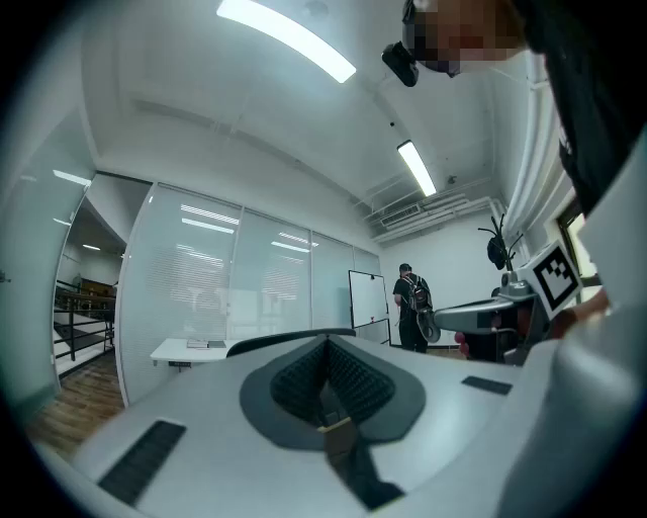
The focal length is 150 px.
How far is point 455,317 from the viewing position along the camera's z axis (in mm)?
202

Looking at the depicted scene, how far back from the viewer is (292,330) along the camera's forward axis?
1739 mm
